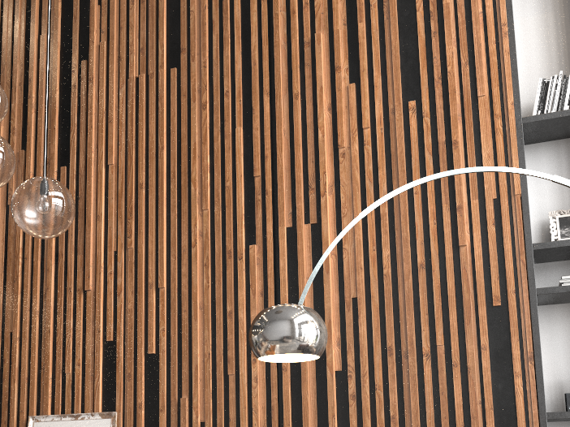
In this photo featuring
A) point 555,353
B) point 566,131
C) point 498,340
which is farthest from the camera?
point 566,131

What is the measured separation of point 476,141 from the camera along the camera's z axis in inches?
179

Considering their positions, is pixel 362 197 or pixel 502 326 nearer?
pixel 502 326

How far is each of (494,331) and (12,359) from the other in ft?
11.2

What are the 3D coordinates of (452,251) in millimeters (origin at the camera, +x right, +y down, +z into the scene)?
(1015, 230, 4357)

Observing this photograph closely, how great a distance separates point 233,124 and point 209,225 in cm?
73

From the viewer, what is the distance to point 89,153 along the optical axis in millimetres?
5438

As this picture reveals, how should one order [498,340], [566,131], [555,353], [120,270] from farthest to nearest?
[120,270] > [566,131] > [555,353] > [498,340]

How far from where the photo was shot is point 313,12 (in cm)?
522

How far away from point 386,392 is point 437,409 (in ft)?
1.06

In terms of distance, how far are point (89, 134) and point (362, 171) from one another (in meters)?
2.12

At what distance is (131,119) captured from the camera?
17.8ft

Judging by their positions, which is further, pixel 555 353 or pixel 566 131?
pixel 566 131

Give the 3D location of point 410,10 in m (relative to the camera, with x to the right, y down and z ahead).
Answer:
(0.81, -1.29, 4.98)

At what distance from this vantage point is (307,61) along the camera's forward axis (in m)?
5.10

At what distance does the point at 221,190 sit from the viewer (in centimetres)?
503

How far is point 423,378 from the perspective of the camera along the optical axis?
13.7ft

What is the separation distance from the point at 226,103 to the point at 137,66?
0.84 metres

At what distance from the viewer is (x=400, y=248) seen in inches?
176

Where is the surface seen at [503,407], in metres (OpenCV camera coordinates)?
(1.26, 1.10, 3.98)

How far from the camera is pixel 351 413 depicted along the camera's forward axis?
166 inches

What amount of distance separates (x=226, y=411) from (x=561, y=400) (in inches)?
83.6

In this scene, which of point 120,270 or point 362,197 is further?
point 120,270
